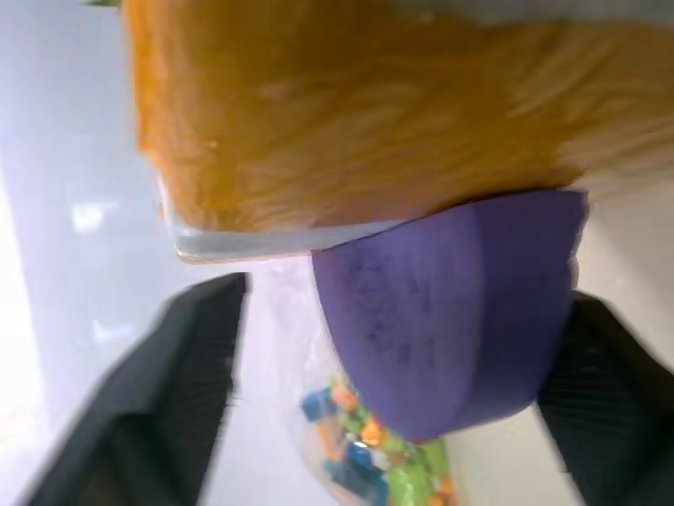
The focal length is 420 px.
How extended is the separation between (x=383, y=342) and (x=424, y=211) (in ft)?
0.120

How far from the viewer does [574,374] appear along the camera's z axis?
72mm

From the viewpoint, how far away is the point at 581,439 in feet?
0.233

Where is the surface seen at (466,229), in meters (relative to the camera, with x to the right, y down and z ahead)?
(0.020, -0.004, 0.063)

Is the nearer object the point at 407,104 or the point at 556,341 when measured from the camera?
the point at 407,104

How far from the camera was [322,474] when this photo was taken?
18.30 inches

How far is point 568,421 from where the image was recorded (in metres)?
0.074

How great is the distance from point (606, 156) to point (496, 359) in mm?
36

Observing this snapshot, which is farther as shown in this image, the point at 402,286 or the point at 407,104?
the point at 402,286

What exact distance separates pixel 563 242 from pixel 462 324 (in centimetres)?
2.2

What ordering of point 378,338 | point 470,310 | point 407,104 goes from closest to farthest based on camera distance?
point 407,104 < point 470,310 < point 378,338

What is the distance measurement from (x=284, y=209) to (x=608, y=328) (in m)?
0.057

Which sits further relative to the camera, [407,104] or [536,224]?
[536,224]

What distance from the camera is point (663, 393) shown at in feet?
0.198

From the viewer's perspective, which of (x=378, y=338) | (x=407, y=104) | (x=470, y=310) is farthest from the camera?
(x=378, y=338)

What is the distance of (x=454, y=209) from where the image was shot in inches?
2.60

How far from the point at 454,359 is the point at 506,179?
0.100ft

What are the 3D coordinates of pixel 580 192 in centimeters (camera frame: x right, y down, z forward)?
(4.1, -1.1, 7.0)

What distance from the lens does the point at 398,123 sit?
0.048m

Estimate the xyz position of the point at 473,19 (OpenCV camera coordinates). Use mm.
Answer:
(12, -21, 37)

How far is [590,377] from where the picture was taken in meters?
0.069

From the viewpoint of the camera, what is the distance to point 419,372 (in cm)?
8.1

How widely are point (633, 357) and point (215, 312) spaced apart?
7.2 cm
